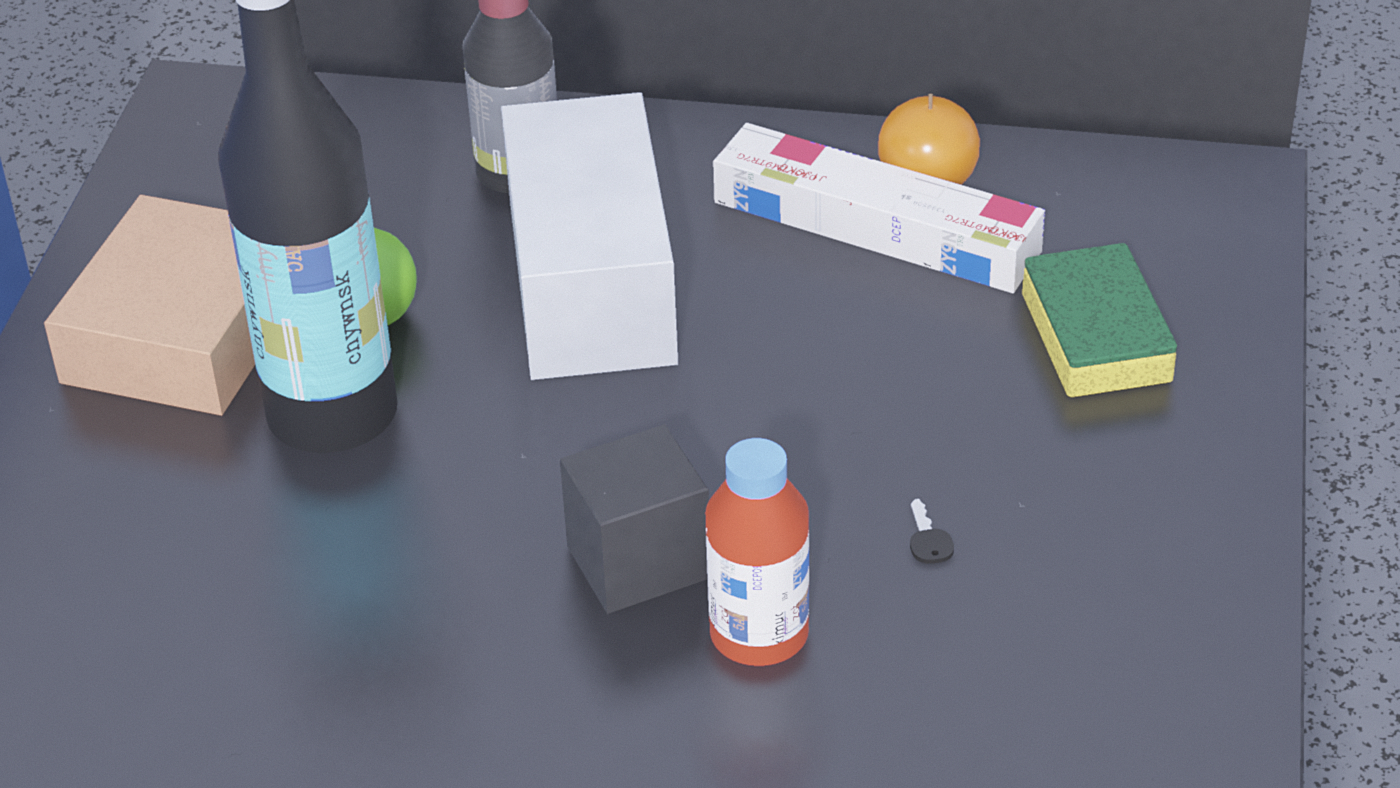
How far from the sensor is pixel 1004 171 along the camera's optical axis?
169.7 cm

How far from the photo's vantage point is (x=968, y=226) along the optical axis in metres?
1.603

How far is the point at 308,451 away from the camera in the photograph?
1522mm

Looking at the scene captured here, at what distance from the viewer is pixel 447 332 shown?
5.237 ft

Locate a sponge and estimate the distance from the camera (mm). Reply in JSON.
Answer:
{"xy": [1098, 320], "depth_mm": 1544}

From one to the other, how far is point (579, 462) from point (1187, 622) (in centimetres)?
32.9

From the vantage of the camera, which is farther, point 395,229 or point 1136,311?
point 395,229

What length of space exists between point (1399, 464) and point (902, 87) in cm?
61.7

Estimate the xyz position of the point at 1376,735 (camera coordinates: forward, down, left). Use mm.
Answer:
(2124, 270, -535)

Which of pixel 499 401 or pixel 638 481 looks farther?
pixel 499 401

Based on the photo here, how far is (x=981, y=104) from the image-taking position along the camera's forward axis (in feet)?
6.765

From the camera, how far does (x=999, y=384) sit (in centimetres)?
154.8

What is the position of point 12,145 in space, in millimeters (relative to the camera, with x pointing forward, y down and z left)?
(2758, -255, 706)

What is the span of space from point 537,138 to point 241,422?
0.805 feet

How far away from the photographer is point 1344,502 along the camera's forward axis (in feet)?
7.608

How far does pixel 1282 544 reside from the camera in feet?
4.747

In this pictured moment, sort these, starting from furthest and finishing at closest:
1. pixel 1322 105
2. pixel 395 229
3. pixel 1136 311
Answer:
pixel 1322 105
pixel 395 229
pixel 1136 311

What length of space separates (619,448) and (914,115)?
351 mm
